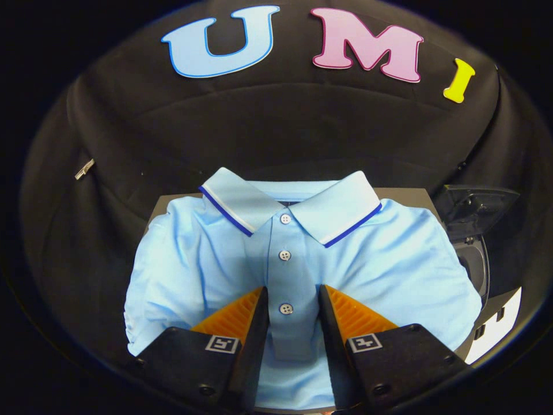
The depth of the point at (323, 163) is 0.710m.
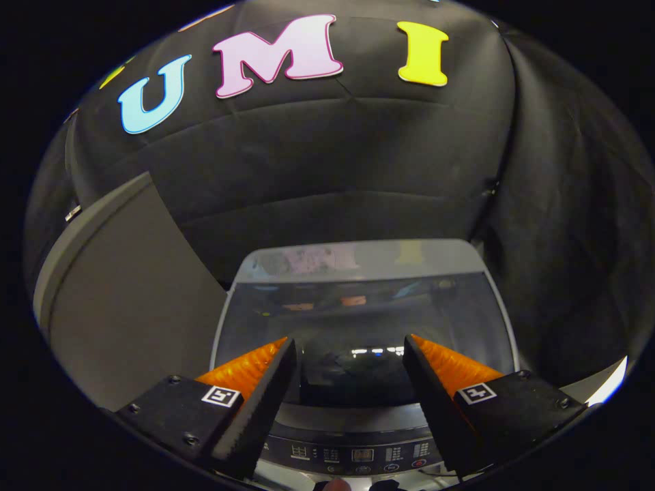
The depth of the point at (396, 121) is 0.510m.
